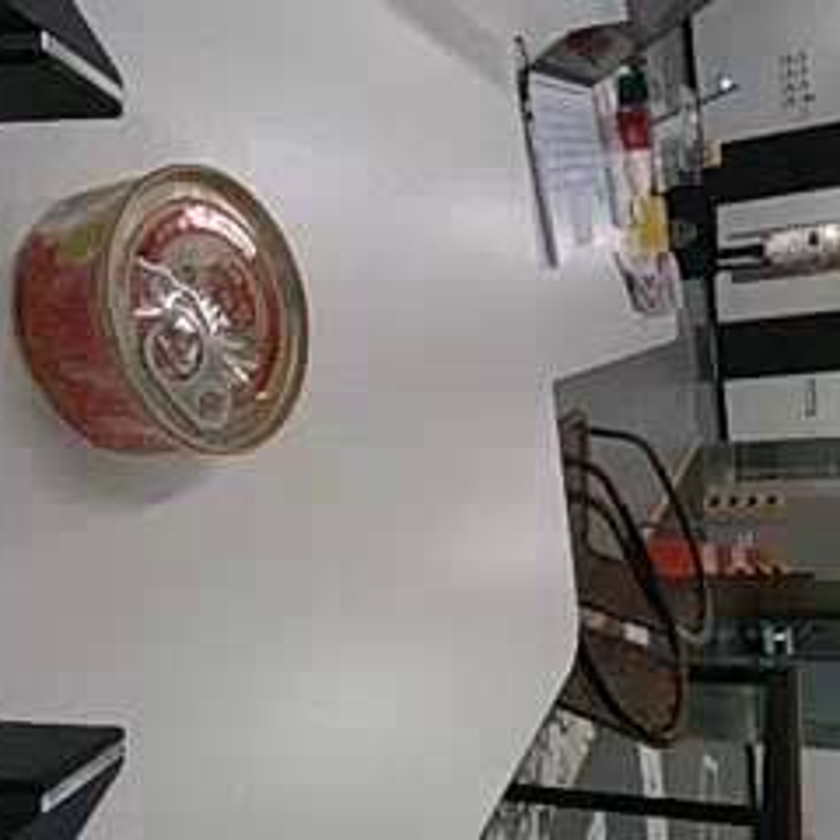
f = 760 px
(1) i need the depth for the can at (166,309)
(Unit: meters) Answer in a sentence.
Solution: In this image, the depth of the can at (166,309) is roughly 0.187 m.
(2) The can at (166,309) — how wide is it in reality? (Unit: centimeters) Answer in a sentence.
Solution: The estimated width of the can at (166,309) is 7.9 cm.
